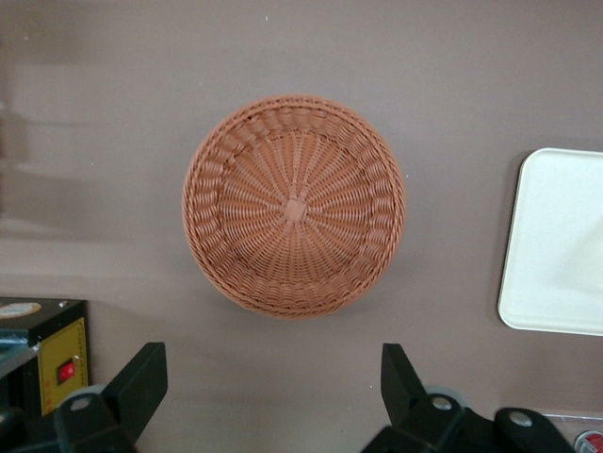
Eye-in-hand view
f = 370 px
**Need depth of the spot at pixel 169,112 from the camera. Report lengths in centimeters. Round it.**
Looks like 52 centimeters.

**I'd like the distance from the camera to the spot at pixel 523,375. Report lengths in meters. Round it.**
Depth: 0.56 meters.

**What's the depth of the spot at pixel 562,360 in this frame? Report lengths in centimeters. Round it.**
That's 56 centimeters.

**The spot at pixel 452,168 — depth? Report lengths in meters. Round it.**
Maybe 0.52 meters.

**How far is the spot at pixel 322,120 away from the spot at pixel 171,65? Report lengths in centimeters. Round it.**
Best guess: 23 centimeters.

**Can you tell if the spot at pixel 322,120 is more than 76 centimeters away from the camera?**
nope

